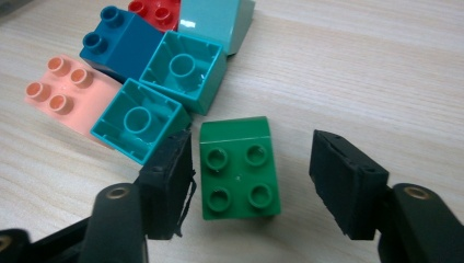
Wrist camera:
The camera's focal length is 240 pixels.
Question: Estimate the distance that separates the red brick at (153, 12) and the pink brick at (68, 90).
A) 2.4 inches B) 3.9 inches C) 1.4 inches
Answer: A

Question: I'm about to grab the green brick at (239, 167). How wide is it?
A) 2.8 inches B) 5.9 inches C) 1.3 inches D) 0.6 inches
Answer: C

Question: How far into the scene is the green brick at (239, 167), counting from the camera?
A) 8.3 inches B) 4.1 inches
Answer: B

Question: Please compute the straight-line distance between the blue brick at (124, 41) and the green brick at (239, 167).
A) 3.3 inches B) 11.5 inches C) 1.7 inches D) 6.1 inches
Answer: A

